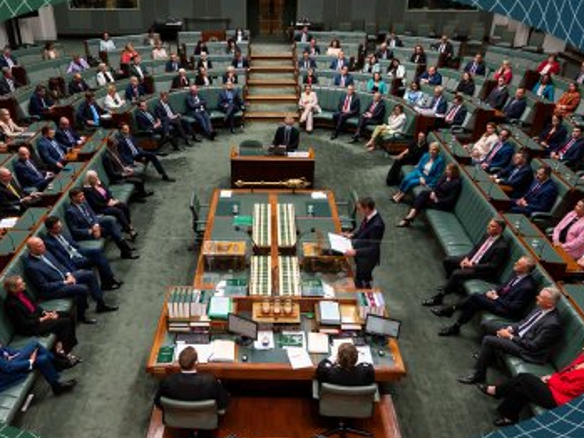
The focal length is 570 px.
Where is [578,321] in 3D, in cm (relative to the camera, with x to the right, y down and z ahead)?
(261, 94, 535)

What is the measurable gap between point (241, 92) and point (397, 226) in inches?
263

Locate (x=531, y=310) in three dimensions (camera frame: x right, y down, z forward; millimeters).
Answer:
(2518, 963, 6161)

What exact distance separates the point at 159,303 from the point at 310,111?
25.3 ft

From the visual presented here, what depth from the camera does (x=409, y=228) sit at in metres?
9.18

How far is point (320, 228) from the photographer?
7.80 meters

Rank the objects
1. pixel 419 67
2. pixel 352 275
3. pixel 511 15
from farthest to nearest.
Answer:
pixel 419 67, pixel 352 275, pixel 511 15

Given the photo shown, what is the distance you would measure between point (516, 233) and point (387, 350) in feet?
8.50

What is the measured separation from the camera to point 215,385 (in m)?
4.62

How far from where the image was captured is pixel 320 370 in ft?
16.0

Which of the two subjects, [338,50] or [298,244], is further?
[338,50]

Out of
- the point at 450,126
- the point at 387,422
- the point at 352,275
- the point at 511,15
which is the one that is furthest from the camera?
the point at 450,126

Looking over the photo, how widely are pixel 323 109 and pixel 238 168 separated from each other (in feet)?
14.7

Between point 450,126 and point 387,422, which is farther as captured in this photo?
point 450,126

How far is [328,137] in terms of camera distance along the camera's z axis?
13375mm

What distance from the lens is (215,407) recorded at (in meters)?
4.50

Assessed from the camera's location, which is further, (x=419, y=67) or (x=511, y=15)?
(x=419, y=67)

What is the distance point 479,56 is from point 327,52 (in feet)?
14.1

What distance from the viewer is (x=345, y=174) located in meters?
11.3

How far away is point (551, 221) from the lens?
8.19 meters

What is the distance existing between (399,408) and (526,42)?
62.3ft

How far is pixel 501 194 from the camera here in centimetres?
799

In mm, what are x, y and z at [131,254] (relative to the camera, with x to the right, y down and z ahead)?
(-2302, 515, 8055)
